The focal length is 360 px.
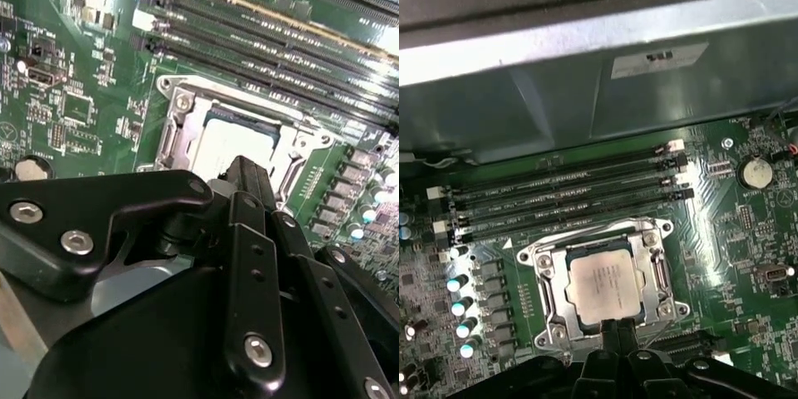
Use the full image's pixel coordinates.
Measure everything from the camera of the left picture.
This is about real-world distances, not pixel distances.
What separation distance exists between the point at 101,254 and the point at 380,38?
0.567 feet

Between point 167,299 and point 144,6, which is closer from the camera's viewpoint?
point 167,299

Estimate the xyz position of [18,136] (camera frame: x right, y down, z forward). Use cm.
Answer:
(-11.1, -3.9, 22.2)

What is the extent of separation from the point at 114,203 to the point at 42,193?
0.66 inches

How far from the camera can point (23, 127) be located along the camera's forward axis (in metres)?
0.219

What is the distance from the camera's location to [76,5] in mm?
181

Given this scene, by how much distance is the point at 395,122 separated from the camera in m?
0.186

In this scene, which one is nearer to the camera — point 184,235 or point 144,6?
point 184,235

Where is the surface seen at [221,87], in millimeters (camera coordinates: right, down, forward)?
(12, -60, 191)

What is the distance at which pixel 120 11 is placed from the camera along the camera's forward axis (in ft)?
0.592

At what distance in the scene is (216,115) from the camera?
0.641ft

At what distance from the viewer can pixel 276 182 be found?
0.692 ft

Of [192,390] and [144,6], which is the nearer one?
[192,390]

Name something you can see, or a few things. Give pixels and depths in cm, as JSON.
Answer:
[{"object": "cpu", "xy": [235, 133], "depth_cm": 19.7}]

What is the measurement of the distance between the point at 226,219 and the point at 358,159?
0.123 m

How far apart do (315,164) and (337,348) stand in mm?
152

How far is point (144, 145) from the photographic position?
0.215 meters

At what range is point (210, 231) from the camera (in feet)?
0.371
